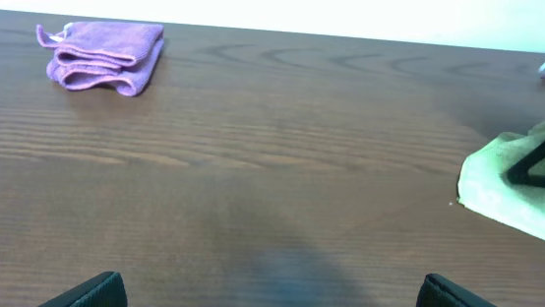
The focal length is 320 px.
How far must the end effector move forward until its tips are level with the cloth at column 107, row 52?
32.0 cm

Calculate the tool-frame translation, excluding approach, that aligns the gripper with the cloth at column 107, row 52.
18.6 cm left, 4.1 cm up

